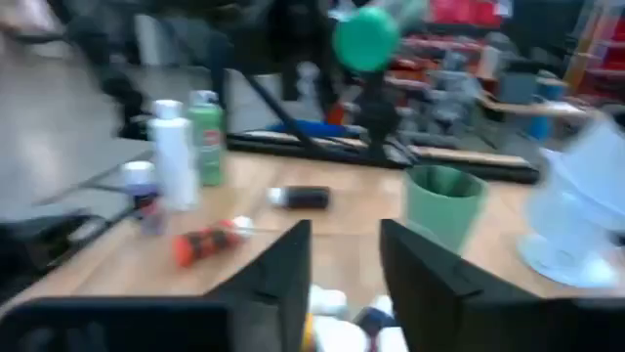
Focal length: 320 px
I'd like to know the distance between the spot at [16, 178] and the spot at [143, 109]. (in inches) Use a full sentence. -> The spot at [143, 109] lies at a distance from the spot at [16, 178] of about 92.1 inches.
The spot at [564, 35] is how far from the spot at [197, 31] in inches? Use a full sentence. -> Taking depth into account, the spot at [197, 31] and the spot at [564, 35] are 154.1 inches apart.
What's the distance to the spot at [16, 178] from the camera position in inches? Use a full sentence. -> From the viewpoint of this photo, the spot at [16, 178] is 89.7 inches away.
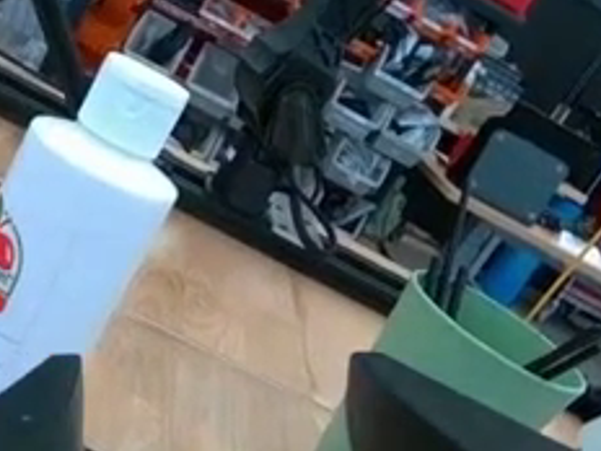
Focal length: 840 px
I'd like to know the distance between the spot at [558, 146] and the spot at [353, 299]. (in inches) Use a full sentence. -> The spot at [353, 299] lies at a distance from the spot at [558, 146] of about 63.5 inches.
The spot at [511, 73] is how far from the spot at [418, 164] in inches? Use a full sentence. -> Taking depth into account, the spot at [418, 164] and the spot at [511, 73] are 68.5 inches apart.
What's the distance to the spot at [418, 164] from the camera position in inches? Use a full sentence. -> From the viewpoint of this photo, the spot at [418, 164] is 85.9 inches away.
